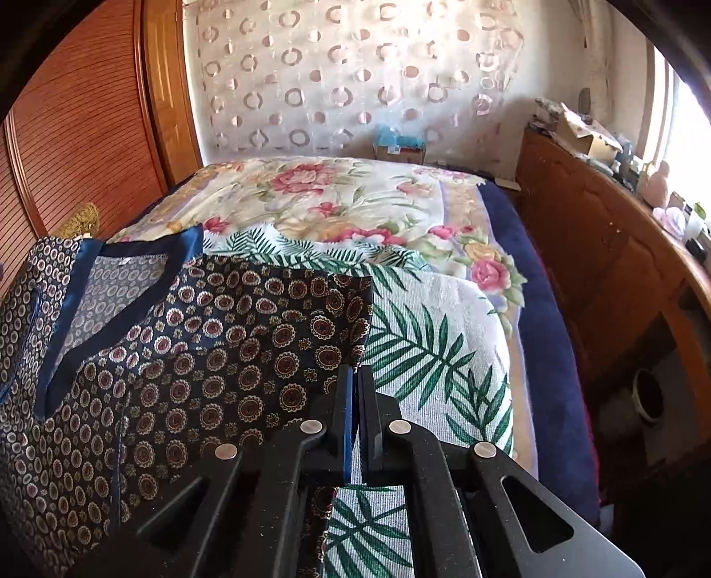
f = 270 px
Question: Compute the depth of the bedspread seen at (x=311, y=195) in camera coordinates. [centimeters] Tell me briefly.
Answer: Maybe 87.4 cm.

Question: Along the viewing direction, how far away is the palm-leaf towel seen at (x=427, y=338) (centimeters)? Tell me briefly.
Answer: It's about 18.0 cm away.

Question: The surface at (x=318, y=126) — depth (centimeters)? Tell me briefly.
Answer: It's 160.3 cm away.

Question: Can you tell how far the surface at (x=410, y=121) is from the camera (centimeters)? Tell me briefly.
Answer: Looks like 150.1 cm.

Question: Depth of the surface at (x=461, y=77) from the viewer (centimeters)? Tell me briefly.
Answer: Estimated at 118.8 cm.

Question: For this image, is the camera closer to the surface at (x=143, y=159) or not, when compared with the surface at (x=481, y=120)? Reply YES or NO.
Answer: YES

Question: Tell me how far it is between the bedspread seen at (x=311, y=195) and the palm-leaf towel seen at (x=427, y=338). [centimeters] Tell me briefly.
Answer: It's about 82.1 cm.

